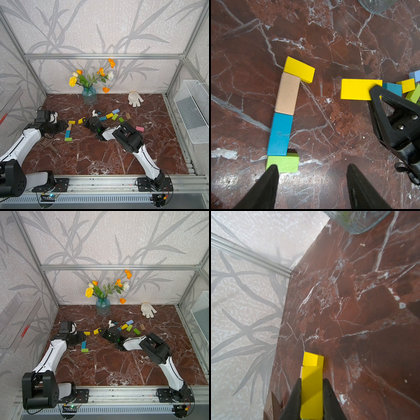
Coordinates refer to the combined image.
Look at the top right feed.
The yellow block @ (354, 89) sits 181 mm from the camera.
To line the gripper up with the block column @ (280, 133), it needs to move 49 mm to the left.
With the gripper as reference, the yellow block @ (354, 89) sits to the right.
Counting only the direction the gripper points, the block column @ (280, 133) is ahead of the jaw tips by 79 mm.
